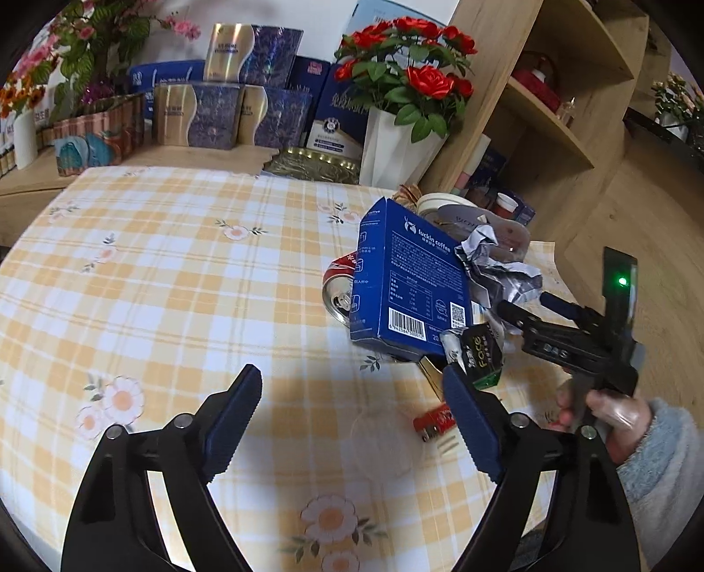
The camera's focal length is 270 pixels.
closer: point (496,159) or point (165,148) - Point (165,148)
point (317,236)-point (367,170) closer to camera - Point (317,236)
farther of point (482,447) and point (269,161) - Point (269,161)
range to point (306,86) - 0.528 metres
point (269,161) / point (367,170) distance - 0.211 metres
dist point (317,236) to point (496,159) - 0.760 metres
